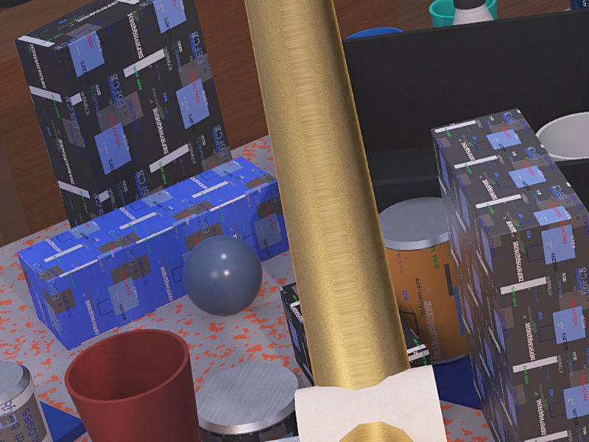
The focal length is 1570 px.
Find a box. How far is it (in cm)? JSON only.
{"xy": [148, 250], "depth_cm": 131.5}
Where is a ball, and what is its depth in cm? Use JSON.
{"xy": [222, 275], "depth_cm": 126.8}
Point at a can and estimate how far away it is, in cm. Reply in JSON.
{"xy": [249, 404], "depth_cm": 112.8}
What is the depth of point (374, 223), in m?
0.691
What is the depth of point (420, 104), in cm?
148.4
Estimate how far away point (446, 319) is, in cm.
116.1
